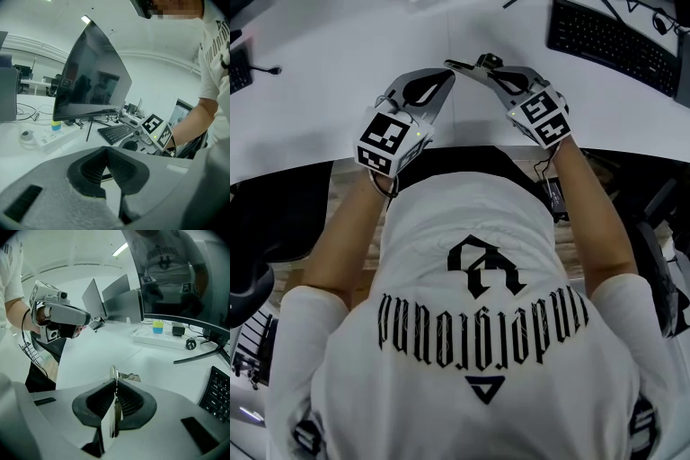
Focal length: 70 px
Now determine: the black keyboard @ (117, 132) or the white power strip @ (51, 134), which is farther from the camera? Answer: Probably the black keyboard.
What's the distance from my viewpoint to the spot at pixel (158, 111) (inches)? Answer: It's roughly 83.9 in from the lens.
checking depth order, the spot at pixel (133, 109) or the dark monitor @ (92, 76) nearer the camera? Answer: Closer: the dark monitor @ (92, 76)
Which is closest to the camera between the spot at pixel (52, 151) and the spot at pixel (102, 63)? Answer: Closer: the spot at pixel (52, 151)
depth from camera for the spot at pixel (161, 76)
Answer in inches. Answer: The depth is 78.1 in.
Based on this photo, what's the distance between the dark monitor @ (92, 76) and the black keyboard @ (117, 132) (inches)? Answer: Estimated: 15.6 in.
